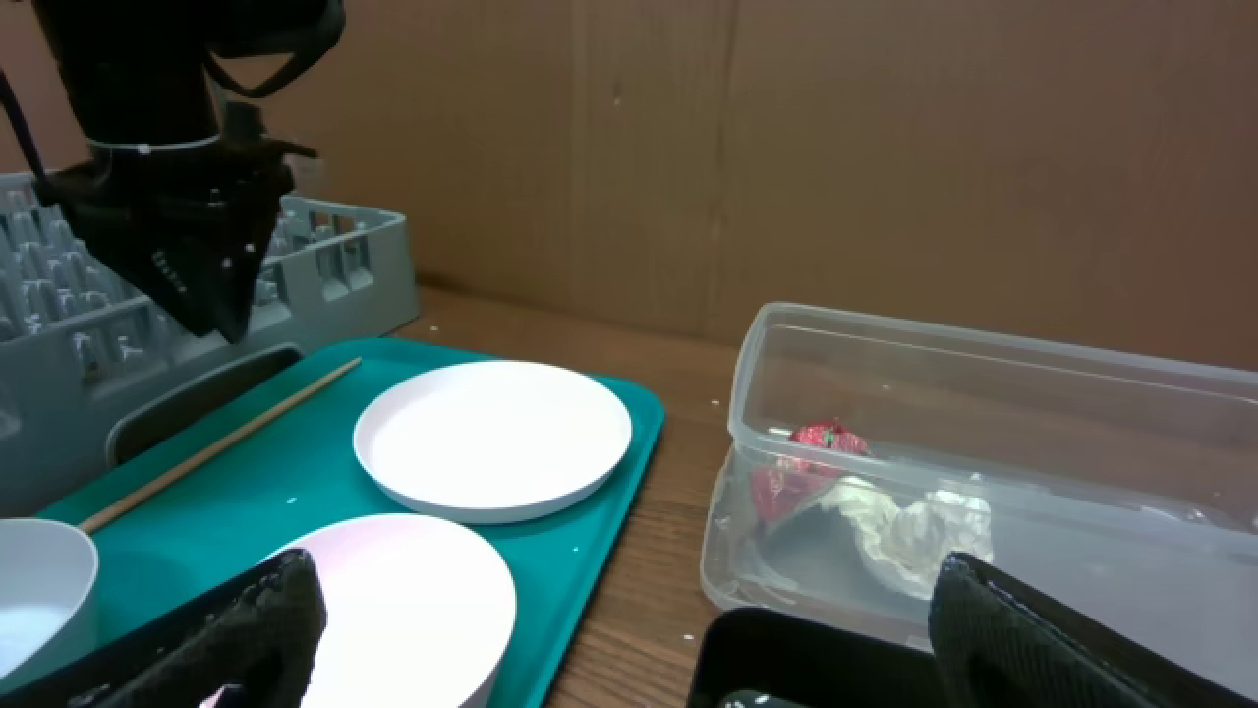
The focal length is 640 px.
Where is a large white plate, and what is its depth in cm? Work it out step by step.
Location: (492, 441)
Opposite edges: (354, 442), (629, 442)
Span in the image = 629 − 354 = 275 px
True span ≈ 18.0 cm
Distance = focal length × true span / span in the image = 640 × 18.0 / 275 = 41.9 cm
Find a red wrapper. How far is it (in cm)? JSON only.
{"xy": [789, 482], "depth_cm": 30.2}
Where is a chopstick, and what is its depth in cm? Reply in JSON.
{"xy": [142, 494], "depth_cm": 37.9}
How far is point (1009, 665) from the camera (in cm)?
7.6
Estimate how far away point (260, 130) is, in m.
0.374
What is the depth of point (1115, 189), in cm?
47.9
